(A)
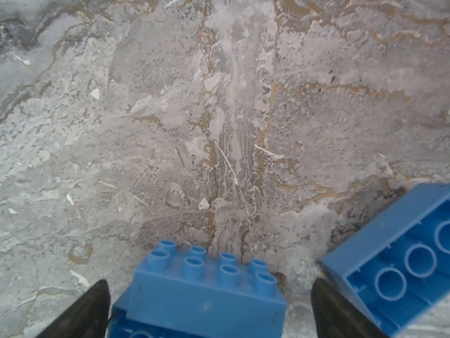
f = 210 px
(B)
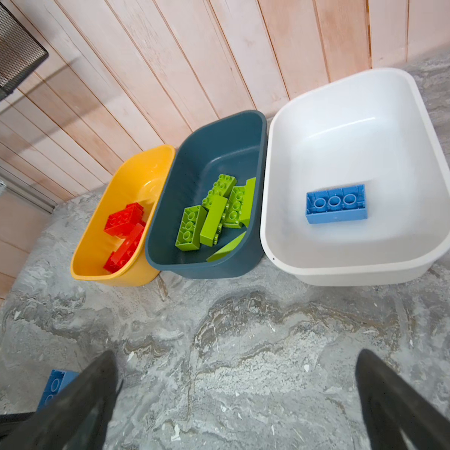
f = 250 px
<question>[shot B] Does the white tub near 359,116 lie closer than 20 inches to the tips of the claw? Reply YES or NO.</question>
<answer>YES</answer>
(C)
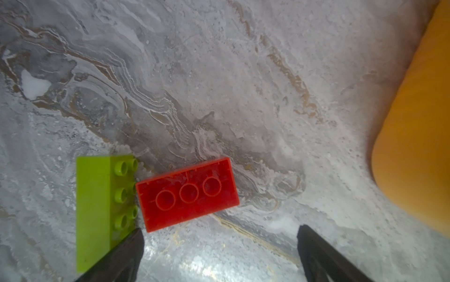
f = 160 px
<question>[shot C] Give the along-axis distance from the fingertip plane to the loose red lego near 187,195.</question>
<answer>0.8 inches</answer>
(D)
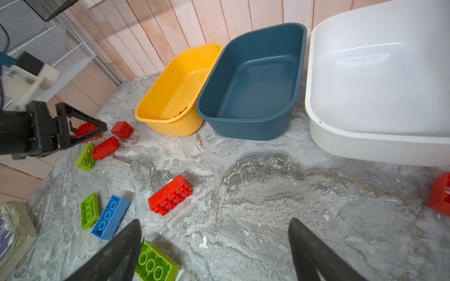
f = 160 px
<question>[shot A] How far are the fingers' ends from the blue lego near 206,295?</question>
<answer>0.3 inches</answer>
